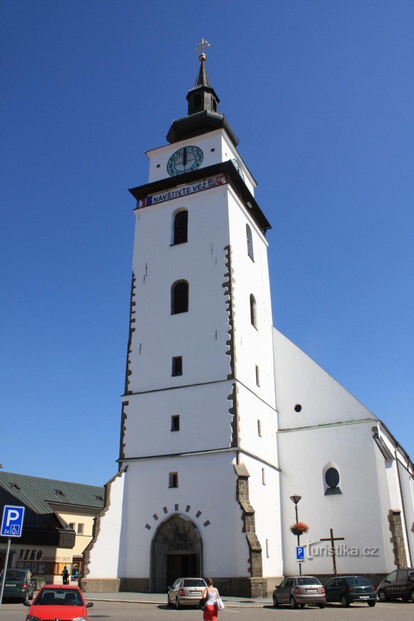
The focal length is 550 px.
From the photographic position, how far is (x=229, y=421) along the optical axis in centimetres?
2012

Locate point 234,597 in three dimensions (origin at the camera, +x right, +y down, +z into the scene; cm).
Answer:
(86, 893, 1708)

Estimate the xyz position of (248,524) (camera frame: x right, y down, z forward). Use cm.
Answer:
(136, 697, 1784)

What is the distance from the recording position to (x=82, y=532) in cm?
3838

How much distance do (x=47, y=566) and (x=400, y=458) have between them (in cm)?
2025

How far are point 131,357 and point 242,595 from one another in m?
10.3

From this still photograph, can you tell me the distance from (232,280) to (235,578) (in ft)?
37.3

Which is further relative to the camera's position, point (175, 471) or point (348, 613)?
point (175, 471)

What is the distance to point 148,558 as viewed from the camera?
19.3 metres

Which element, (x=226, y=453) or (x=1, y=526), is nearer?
(x=1, y=526)

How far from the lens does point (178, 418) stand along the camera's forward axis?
835 inches

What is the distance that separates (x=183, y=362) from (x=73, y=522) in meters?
21.7

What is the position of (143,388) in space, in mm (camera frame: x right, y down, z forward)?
(-2581, 3184, 22422)

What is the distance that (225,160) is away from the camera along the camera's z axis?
89.1 feet

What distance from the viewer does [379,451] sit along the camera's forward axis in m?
22.1

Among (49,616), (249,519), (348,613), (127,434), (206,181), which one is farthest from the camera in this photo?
(206,181)

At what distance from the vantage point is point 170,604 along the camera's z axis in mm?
15359

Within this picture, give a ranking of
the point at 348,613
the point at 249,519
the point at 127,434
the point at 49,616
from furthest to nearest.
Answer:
1. the point at 127,434
2. the point at 249,519
3. the point at 348,613
4. the point at 49,616

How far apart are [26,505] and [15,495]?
1737 millimetres

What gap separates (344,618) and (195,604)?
442 cm

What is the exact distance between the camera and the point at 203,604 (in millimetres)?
9766

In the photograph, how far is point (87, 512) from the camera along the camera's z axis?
39.6 metres
